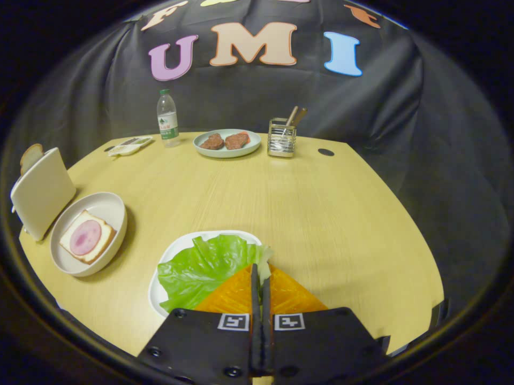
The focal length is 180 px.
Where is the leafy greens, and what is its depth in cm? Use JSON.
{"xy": [201, 267], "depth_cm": 16.5}
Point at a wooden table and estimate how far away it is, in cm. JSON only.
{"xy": [259, 198], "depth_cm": 33.3}
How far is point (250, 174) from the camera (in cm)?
39.4
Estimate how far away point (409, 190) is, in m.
0.67
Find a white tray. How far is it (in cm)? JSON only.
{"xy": [168, 254], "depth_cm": 20.1}
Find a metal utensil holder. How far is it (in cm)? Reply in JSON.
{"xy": [282, 138], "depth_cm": 44.9}
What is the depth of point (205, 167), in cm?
41.9
